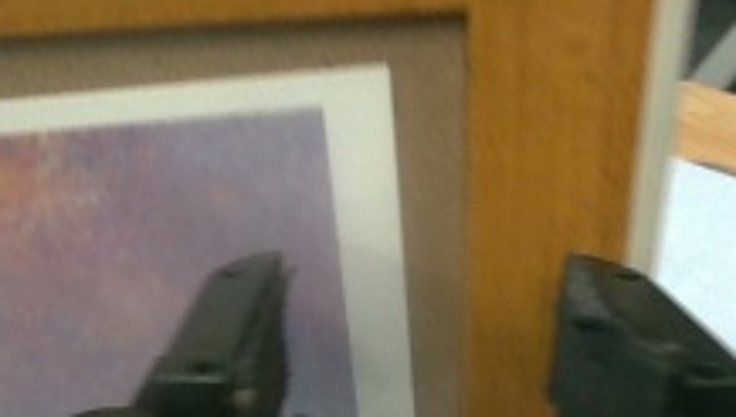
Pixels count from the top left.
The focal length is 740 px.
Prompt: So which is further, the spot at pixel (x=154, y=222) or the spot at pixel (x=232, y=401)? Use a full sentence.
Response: Given the spot at pixel (x=154, y=222) and the spot at pixel (x=232, y=401), the farther one from the lens is the spot at pixel (x=154, y=222).

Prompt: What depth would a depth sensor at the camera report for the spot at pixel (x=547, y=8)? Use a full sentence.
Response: The depth at the spot at pixel (x=547, y=8) is 3.5 inches.

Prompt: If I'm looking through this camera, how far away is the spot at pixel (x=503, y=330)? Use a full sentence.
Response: The image puts the spot at pixel (x=503, y=330) at a depth of 4.1 inches.

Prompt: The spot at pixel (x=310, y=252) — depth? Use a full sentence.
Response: The depth of the spot at pixel (x=310, y=252) is 4.1 inches.

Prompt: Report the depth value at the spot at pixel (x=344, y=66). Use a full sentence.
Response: The spot at pixel (x=344, y=66) has a depth from the camera of 3.7 inches.

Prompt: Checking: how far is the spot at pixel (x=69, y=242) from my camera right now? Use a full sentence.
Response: The depth of the spot at pixel (x=69, y=242) is 4.2 inches.

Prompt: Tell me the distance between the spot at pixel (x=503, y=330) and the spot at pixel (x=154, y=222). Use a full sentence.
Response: The spot at pixel (x=154, y=222) lies at a distance from the spot at pixel (x=503, y=330) of about 2.0 inches.

